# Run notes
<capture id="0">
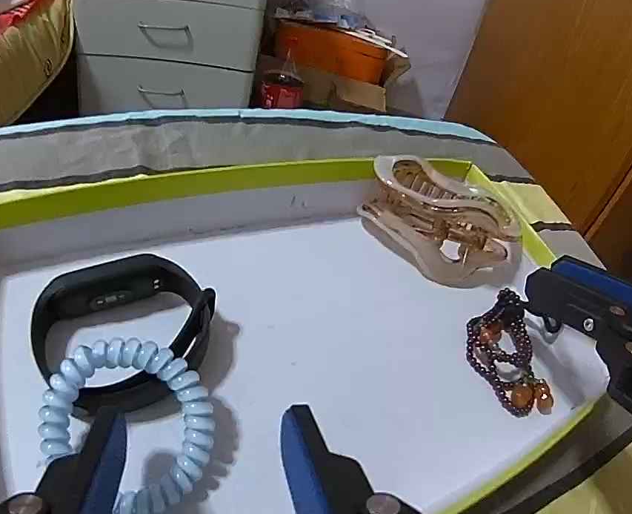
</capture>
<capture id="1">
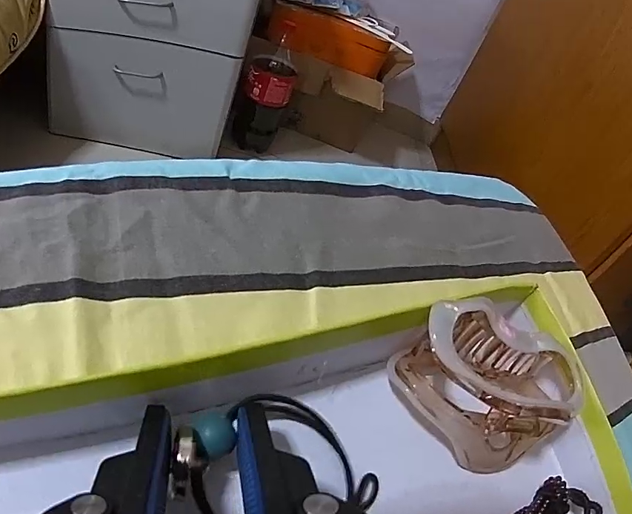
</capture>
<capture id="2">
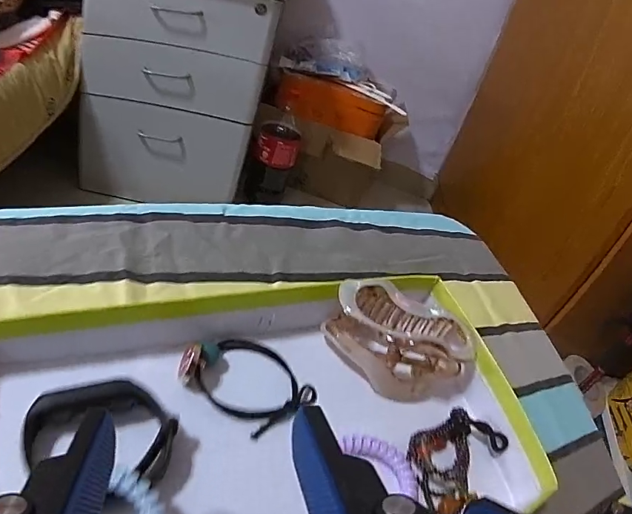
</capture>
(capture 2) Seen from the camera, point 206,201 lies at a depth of 1.06 m.
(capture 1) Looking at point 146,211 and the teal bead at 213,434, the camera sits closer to the teal bead at 213,434.
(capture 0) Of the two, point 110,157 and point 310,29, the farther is point 310,29.
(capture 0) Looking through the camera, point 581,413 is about 0.16 m away.
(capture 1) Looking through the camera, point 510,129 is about 0.96 m away.
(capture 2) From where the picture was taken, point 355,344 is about 0.24 m away.
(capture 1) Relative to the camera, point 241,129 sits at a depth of 1.00 m.
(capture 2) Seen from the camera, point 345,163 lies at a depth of 1.19 m.
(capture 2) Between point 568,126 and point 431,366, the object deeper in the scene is point 568,126.
